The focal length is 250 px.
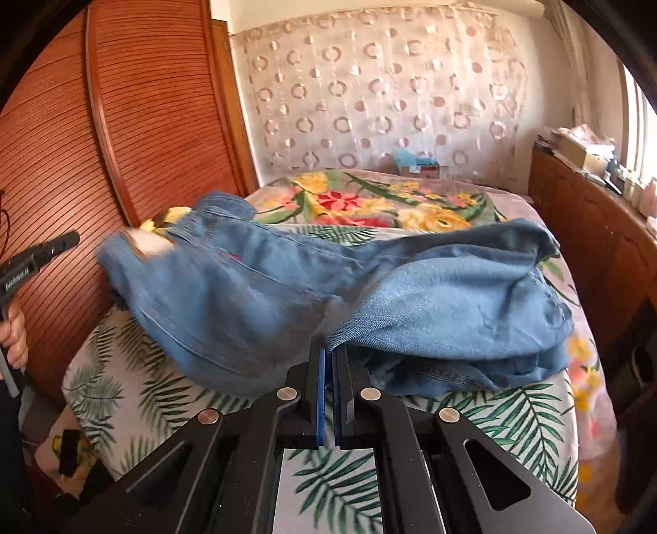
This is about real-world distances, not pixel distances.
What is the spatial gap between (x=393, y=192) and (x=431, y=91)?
40.63 inches

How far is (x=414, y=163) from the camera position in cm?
160.9

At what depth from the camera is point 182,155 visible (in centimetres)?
87.1

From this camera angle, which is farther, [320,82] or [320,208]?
[320,82]

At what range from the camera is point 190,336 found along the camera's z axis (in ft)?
0.658

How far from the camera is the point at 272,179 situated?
86.42 inches

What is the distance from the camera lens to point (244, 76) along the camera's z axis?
1584 mm

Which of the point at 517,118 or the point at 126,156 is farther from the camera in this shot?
the point at 517,118

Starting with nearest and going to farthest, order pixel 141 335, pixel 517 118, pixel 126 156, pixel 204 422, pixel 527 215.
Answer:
1. pixel 204 422
2. pixel 141 335
3. pixel 126 156
4. pixel 527 215
5. pixel 517 118

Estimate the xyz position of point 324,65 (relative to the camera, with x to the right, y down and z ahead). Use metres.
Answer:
(-0.019, -1.603, 1.416)

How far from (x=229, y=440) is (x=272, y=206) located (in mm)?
1071

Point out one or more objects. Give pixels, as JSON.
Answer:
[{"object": "pants", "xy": [452, 295]}]

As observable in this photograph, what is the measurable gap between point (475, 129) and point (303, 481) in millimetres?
2049

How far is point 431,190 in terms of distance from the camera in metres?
1.123

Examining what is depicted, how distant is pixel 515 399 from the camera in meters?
0.157

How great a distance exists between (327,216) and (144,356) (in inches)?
34.05

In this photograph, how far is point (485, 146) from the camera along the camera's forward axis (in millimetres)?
1409

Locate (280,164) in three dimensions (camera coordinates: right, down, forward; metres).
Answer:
(-0.410, -1.021, 2.072)
